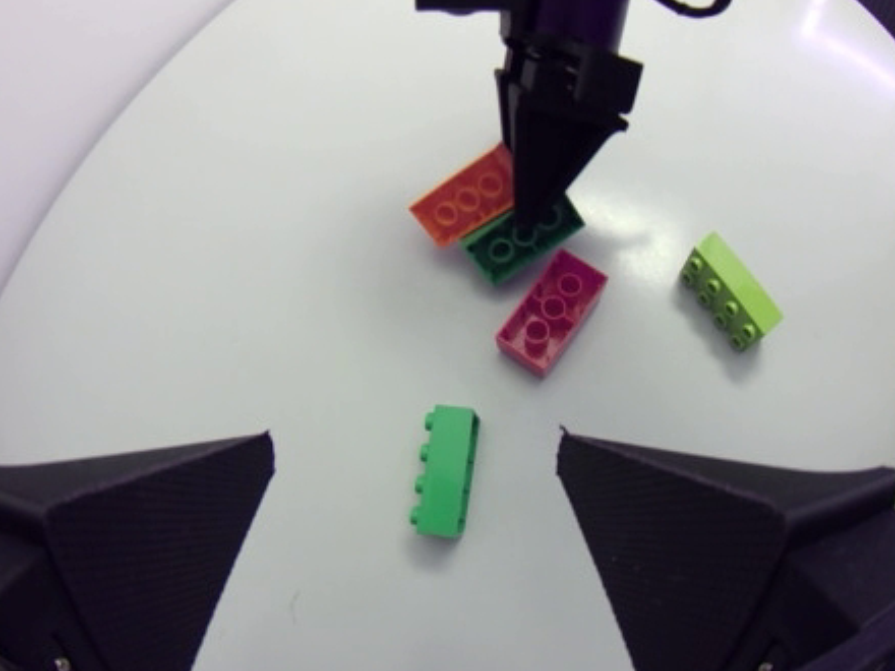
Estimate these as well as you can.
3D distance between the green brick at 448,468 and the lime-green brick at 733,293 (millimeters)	174
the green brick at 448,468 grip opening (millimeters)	24
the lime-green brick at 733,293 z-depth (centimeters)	20.1
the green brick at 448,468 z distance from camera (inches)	8.3
